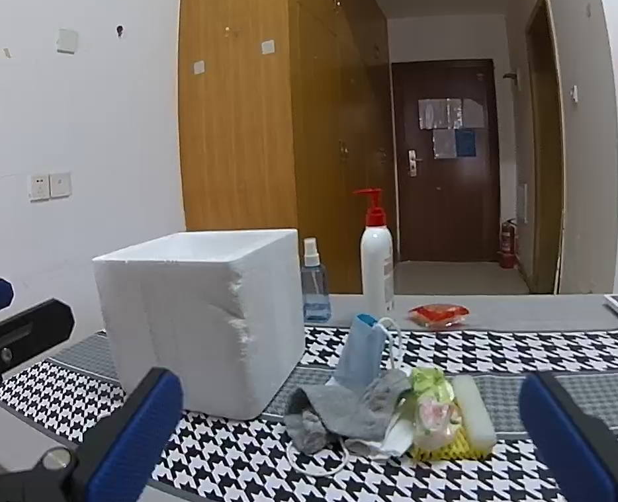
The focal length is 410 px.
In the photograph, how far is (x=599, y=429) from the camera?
67mm

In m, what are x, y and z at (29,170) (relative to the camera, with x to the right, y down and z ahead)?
(-0.930, -0.261, 1.087)

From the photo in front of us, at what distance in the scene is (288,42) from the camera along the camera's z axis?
61.20 inches

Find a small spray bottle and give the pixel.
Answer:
(315, 285)

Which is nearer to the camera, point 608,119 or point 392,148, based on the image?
point 608,119

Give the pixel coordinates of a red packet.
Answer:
(439, 313)

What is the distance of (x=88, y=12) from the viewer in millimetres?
1200

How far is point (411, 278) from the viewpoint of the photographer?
3502 mm

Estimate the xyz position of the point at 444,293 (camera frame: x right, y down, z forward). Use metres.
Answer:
(1.047, 0.331, 3.021)

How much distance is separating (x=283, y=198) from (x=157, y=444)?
5.369 ft

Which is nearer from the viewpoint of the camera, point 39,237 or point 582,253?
point 39,237

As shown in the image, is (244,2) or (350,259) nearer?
(244,2)

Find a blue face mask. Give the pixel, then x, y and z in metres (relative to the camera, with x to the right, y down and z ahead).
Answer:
[361, 351], at (0.051, 0.099, 0.390)

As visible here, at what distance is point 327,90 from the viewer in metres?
2.03

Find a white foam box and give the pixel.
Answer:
(201, 318)

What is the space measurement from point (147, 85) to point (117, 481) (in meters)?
1.83

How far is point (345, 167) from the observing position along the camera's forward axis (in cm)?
236.1

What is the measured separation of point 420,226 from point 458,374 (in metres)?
3.73

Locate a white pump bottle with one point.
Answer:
(378, 262)

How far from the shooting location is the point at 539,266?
8.646ft

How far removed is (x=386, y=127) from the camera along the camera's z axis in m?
3.59

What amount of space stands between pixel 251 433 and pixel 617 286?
1.44 m

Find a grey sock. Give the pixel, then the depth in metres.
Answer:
(343,414), 0.335 metres
